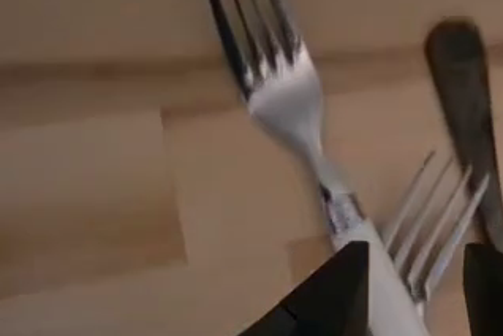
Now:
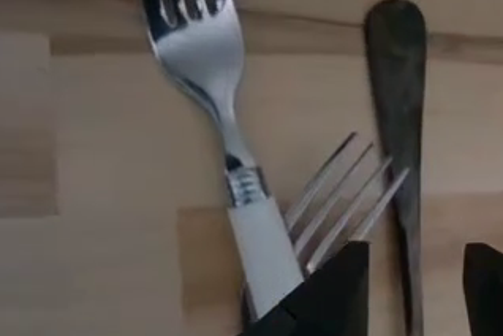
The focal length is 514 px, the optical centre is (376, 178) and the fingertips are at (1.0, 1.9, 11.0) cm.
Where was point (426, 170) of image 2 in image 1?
out of view
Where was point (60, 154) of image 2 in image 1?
[181, 209]
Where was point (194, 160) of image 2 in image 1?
[293, 198]
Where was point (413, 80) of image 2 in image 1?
[479, 91]
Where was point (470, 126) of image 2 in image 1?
out of view
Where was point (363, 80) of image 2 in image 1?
[433, 100]
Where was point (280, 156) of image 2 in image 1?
[372, 180]
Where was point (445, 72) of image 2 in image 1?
out of view
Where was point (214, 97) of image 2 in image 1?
[303, 139]
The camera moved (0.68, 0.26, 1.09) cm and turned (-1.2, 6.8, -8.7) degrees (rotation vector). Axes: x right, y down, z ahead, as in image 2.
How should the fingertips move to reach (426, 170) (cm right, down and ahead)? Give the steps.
Same point in image 1: out of view, so can't triangulate
Depth ≈ 16.8 cm
Right of the camera = (x − centre x) × depth / focal length = (426 − 376) × 16.8 / 514 = 1.6 cm
Down from the camera = (y − centre y) × depth / focal length = (170 − 178) × 16.8 / 514 = -0.3 cm
From the fingertips = (right, down, depth) − fingertips = (1.6, -0.3, 16.8) − (1.0, 1.9, 11.0) = (0.6, -2.2, 5.8) cm
Between the fingers? no
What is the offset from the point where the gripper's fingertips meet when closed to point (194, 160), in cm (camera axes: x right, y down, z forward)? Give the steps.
Same point in image 1: (293, 198)
Lens distortion: small
Corrected for the turn = (293, 198) rotated by (1.2, -6.8, 8.7) degrees = (228, 170)
Parallax in x = 228 − 194 = 34 px
Pixels from centre = 228 − 376 = -148 px
Depth = (focal length × move right − pixels from centre × move ahead) / parallax = (514 × 0.68 − (-148) × 1.09) / 34 = (349.52 − (-161.32)) / 34 = 510.84 / 34 = 15.0 cm
Right of the camera = (x − centre x) × depth / focal length = (194 − 376) × 15.0 / 514 = -5.3 cm
Down from the camera = (y − centre y) × depth / focal length = (160 − 178) × 15.0 / 514 = -0.5 cm
From the fingertips = (right, down, depth) − fingertips = (-5.3, -0.5, 15.0) − (1.0, 1.9, 11.0) = (-6.3, -2.4, 4.0) cm
Between the fingers? no
